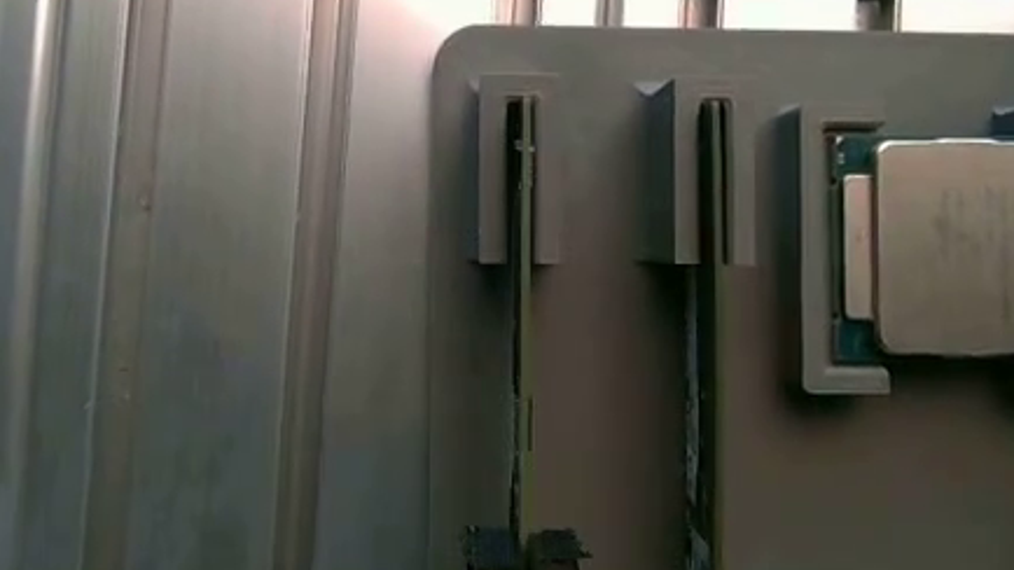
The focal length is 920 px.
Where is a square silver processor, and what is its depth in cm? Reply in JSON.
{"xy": [966, 206], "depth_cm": 18.1}
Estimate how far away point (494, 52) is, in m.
0.20
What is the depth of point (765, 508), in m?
0.19
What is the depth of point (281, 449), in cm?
19.5
